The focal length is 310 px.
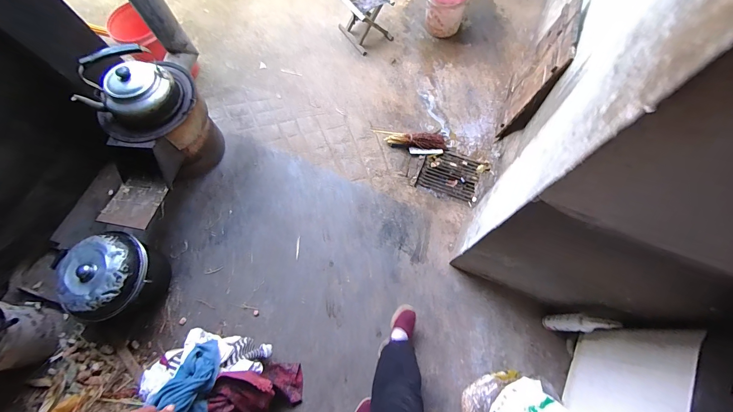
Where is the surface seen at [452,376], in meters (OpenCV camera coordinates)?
(0.343, 0.675, 1.234)

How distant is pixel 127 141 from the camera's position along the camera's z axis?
1233 mm

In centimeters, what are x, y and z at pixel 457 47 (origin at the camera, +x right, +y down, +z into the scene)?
(59.9, -104.4, 204.8)

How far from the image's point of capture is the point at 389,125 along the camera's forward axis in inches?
72.47

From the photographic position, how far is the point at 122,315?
138.4 cm

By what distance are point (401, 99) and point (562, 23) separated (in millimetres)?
869

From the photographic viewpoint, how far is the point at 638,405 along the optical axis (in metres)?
0.784

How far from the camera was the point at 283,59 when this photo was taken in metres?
2.045

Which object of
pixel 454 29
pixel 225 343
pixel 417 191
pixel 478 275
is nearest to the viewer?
pixel 225 343

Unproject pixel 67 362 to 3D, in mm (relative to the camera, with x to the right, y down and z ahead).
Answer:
(-1274, 667, 1325)

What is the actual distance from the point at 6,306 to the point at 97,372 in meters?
0.433

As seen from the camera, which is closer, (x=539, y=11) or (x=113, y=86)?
(x=113, y=86)

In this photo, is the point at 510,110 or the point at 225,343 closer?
the point at 225,343

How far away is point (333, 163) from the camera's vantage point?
1.606 m

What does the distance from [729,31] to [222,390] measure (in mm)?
1246

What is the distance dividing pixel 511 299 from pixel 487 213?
529 millimetres

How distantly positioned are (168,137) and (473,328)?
4.897 ft

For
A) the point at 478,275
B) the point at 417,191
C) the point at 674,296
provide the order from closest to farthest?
the point at 674,296, the point at 478,275, the point at 417,191

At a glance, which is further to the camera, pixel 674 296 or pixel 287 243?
pixel 287 243

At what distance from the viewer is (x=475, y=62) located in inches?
77.51

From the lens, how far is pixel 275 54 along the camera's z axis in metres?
2.073

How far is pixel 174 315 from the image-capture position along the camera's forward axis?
54.42 inches

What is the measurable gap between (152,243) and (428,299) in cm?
132.3
